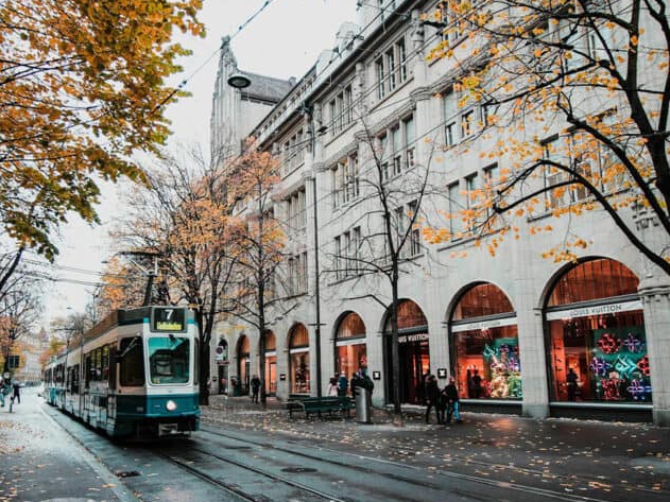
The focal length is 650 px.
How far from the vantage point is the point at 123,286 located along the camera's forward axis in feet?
110

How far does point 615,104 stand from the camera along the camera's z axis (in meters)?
19.9

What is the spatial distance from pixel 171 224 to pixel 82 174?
74.4ft

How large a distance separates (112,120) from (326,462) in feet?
24.3

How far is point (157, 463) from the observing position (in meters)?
12.6

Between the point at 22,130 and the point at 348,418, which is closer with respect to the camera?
the point at 22,130

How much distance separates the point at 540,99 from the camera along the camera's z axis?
13565 mm

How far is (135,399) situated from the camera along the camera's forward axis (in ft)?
50.4

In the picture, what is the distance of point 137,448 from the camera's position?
1532 centimetres

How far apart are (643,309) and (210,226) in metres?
18.3

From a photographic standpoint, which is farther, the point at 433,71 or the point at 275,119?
the point at 275,119

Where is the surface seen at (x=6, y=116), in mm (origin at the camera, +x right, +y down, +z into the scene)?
(-5105, -2099, 9734)

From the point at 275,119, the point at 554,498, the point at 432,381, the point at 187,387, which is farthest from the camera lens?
the point at 275,119

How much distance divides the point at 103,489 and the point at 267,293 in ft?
98.1

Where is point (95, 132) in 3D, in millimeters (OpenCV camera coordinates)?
(-3488, -1729, 9185)

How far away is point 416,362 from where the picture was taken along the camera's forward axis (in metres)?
28.8

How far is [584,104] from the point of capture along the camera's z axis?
2097 centimetres

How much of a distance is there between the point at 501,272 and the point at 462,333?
3480 millimetres

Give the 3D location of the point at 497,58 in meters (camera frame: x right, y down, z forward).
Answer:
(3.04, -3.62, 12.44)

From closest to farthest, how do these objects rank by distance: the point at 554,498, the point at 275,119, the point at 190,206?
the point at 554,498, the point at 190,206, the point at 275,119

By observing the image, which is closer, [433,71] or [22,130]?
[22,130]

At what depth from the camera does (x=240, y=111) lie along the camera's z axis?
176 feet

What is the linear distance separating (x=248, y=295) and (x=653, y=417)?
22.7 m
